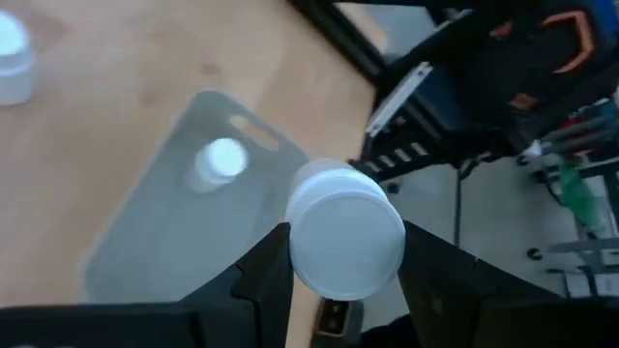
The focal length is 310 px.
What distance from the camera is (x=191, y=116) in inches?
13.52

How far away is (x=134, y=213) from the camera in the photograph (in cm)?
28.0

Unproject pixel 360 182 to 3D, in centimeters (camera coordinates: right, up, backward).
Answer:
(1.5, -0.2, -9.9)

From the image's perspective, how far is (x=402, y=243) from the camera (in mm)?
93

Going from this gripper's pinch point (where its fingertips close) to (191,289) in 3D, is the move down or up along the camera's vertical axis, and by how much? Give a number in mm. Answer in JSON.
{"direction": "down", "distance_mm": 86}

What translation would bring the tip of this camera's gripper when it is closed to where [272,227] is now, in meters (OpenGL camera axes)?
(-0.056, -0.039, -0.255)

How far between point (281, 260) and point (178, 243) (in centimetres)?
25.0

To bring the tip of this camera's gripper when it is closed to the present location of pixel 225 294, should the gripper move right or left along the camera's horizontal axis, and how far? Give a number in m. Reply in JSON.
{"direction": "left", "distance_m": 0.027}

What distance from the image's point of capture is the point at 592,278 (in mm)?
2827

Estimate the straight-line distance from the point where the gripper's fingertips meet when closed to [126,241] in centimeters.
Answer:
23.6

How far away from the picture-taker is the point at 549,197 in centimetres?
343.1

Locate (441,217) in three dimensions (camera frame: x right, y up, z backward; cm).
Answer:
(81.5, -25.6, -196.4)

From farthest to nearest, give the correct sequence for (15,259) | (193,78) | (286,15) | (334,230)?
(286,15) > (193,78) > (15,259) > (334,230)

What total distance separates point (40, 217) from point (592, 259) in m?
3.81

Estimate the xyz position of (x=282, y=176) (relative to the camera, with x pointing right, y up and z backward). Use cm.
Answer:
(-3.6, 0.1, -39.4)

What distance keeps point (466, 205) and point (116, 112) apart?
7.649ft

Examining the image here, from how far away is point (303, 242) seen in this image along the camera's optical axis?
9.2 cm

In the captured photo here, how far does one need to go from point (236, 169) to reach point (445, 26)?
16.63 inches

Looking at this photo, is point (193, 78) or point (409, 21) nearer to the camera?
point (193, 78)

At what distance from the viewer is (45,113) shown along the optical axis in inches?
10.22

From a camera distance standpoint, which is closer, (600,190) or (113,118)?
(113,118)

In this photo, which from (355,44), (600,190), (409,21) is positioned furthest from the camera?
(600,190)

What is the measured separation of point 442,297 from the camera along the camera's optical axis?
72 mm

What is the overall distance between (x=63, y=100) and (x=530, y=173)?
3954 mm

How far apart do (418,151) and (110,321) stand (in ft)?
2.28

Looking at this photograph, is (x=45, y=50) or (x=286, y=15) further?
(x=286, y=15)

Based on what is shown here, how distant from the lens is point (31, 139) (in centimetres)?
24.8
